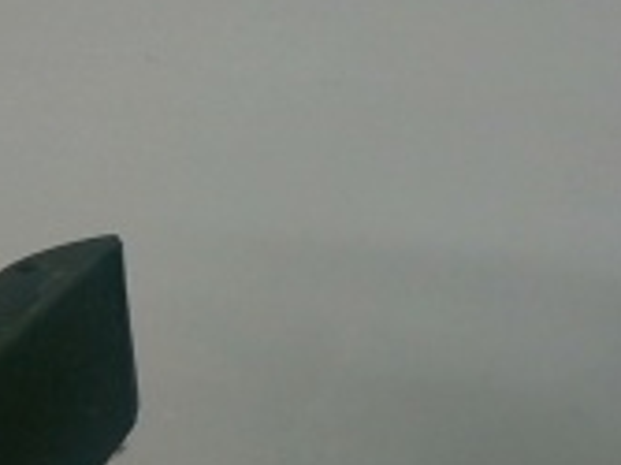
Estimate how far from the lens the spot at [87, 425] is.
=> 0.087 m
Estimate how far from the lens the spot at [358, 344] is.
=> 0.160 m
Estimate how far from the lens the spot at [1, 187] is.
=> 0.203 m
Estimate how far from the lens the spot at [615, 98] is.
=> 0.179 m
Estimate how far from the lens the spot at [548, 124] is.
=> 0.179 m
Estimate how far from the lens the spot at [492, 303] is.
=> 0.158 m
